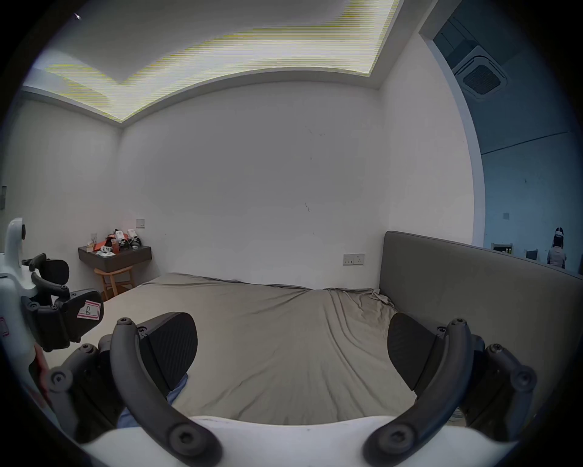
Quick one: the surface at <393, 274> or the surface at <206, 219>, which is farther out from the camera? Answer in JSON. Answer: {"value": "surface at <206, 219>"}
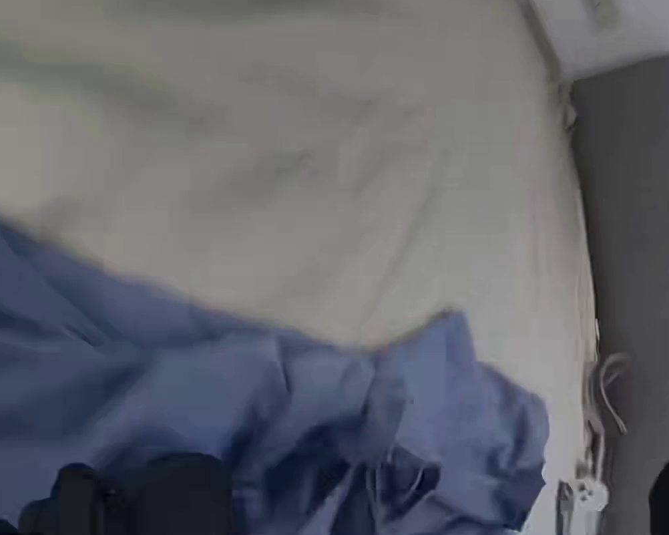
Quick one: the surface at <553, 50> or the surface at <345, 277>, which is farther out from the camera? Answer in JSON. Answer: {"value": "surface at <553, 50>"}
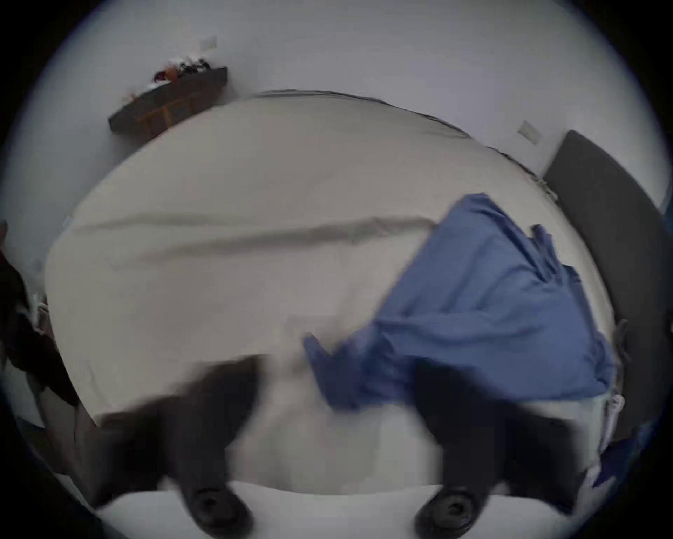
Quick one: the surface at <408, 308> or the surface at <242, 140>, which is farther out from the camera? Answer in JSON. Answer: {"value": "surface at <242, 140>"}
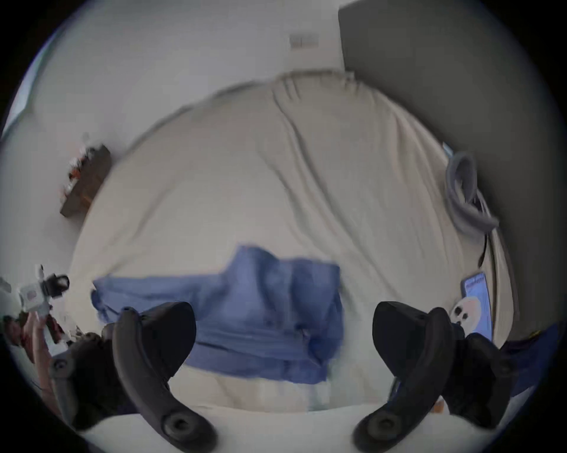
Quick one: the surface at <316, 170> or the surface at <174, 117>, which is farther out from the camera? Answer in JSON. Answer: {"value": "surface at <174, 117>"}
